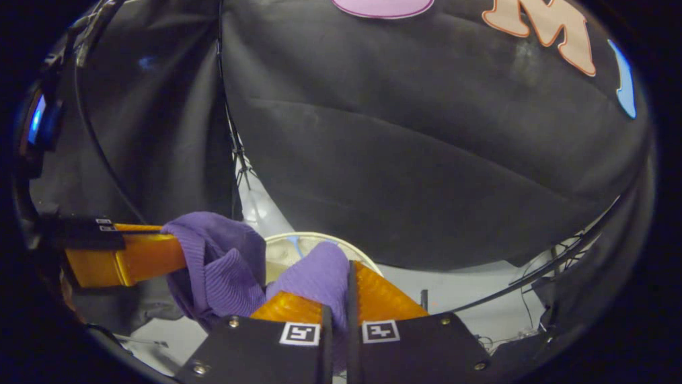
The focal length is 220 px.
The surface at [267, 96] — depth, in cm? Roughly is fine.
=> Close to 51 cm.
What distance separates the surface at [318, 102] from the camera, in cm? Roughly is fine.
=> The surface at [318, 102] sits about 48 cm away.
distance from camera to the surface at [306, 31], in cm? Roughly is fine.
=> Around 36 cm.
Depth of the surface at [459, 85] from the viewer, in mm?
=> 344 mm, roughly.
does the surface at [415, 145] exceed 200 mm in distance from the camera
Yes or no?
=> Yes
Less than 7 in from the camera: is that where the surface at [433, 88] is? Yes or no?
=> No
